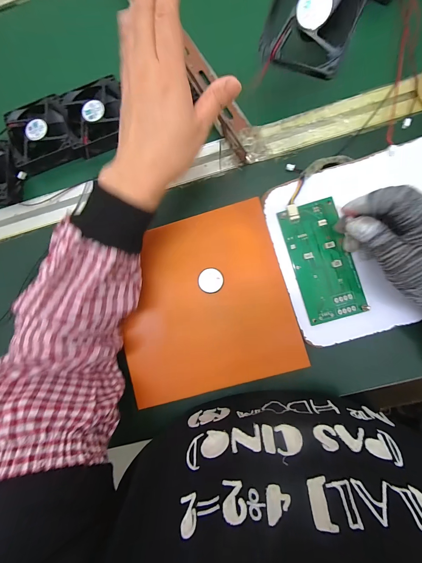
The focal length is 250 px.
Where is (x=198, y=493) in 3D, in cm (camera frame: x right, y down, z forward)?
(-1.0, 16.0, 19.2)

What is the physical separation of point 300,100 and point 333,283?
0.918 ft

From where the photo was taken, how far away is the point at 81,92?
0.333 m

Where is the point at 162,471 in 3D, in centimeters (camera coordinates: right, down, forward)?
(-4.3, 16.9, 22.6)

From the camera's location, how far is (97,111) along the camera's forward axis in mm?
325

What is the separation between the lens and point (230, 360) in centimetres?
29.6

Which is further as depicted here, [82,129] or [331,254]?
[82,129]

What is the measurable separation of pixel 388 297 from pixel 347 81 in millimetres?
294

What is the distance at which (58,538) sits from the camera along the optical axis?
7.30 inches

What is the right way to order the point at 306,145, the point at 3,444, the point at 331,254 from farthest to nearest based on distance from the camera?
the point at 306,145 > the point at 331,254 > the point at 3,444

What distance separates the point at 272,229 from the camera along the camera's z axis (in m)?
0.298

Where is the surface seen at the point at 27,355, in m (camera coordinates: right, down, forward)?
(-0.162, 0.066, 0.224)

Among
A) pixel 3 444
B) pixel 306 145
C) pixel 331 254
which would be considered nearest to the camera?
pixel 3 444

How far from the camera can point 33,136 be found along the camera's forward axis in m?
0.331

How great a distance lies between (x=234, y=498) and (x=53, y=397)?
165 millimetres

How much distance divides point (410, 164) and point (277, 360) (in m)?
0.268

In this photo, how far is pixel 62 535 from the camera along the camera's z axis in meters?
0.188

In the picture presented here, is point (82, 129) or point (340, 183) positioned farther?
point (82, 129)

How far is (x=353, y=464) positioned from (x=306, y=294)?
15.7 cm

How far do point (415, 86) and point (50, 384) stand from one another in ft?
1.692

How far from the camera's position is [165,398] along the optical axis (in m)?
0.293

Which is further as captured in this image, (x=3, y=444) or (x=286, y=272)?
(x=286, y=272)

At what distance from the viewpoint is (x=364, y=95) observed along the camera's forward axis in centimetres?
31.4
